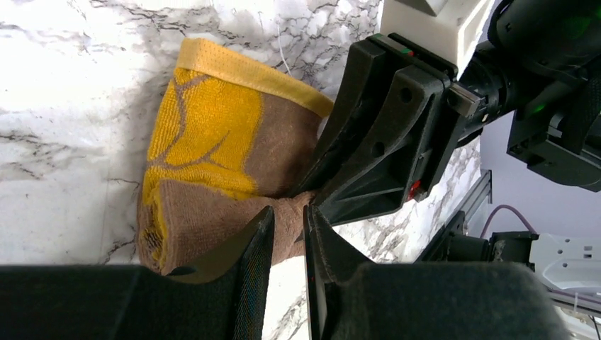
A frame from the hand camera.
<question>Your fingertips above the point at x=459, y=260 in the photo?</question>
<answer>Yes</answer>
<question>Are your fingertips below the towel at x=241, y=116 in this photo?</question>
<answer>Yes</answer>
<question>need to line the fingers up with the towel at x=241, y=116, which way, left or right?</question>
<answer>Left</answer>
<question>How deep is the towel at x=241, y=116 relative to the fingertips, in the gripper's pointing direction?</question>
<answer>Approximately 6.7 cm</answer>
